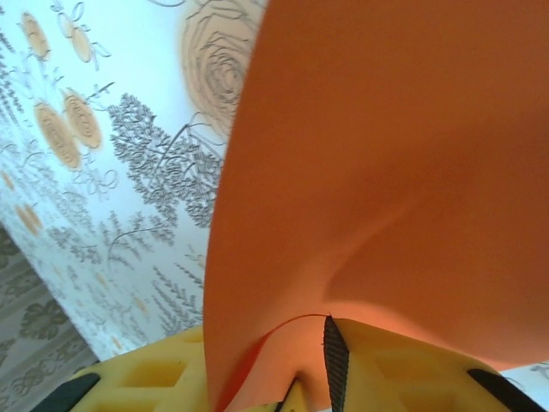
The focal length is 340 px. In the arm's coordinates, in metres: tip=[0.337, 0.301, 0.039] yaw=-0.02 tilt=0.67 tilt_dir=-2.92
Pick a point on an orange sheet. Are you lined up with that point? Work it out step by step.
Orange sheet: pixel (383, 197)
Spot straight below the gripper: (281, 333)
Error right in the image ≈ 0.014 m
Error up in the image ≈ 0.038 m
Image right, in the arm's axes = (cos(yaw), sin(yaw)) = (cos(-0.02), sin(-0.02)) = (1.000, -0.020)
Image up, in the arm's axes = (-sin(yaw), cos(yaw)) = (0.020, 1.000)
Move = error right · image right + error up · image up = 0.014 · (1.000, -0.020) + 0.038 · (0.020, 1.000) = (0.015, 0.038) m
New position = tip + move = (0.337, 0.301) + (0.015, 0.038) = (0.352, 0.339) m
Distance to move = √(0.015² + 0.038²) = 0.041 m
Lined up (within 0.02 m)? 0.041 ≥ 0.02, so no
